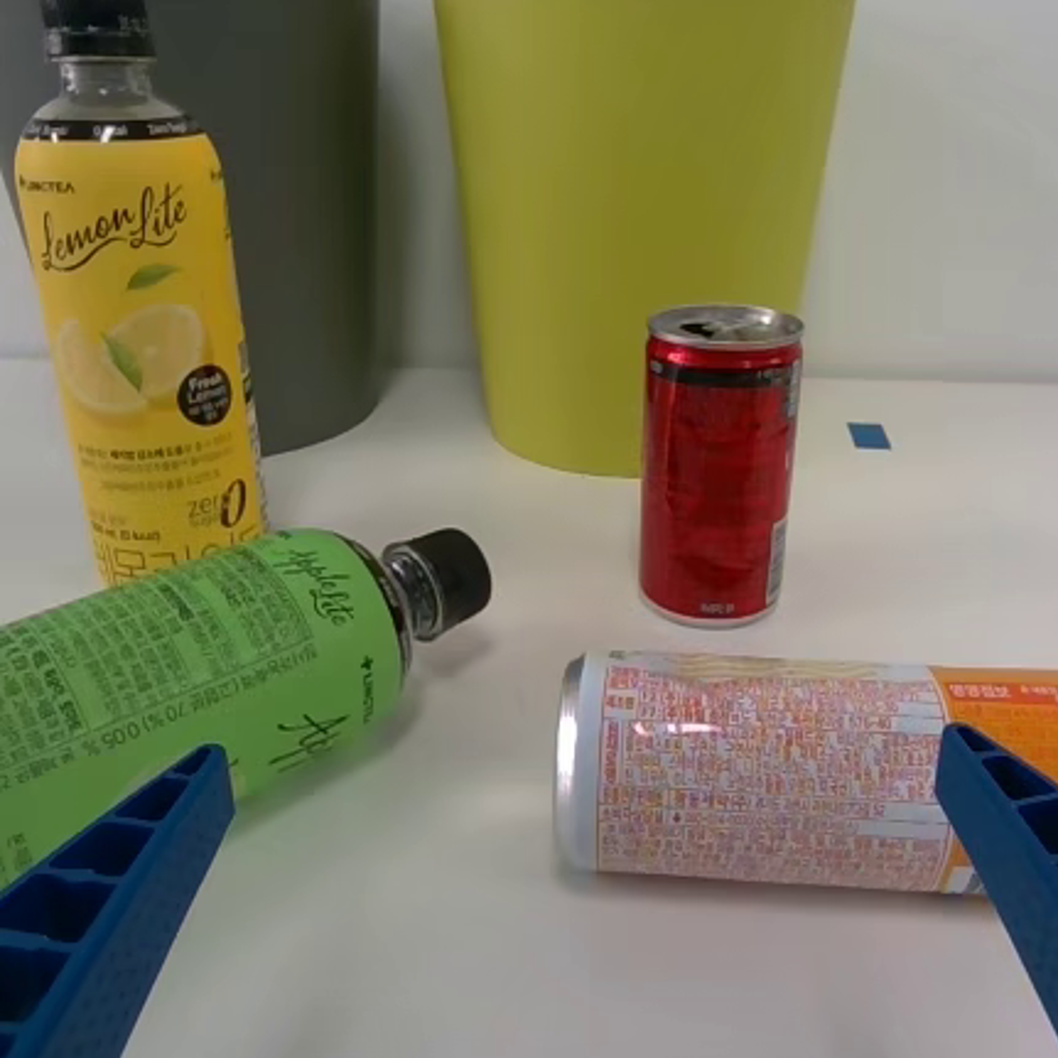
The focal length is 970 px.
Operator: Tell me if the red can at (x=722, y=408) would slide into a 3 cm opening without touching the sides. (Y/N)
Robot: N
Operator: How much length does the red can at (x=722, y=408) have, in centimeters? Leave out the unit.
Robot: 11.2
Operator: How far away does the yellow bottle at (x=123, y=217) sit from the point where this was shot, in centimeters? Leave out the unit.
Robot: 29.2
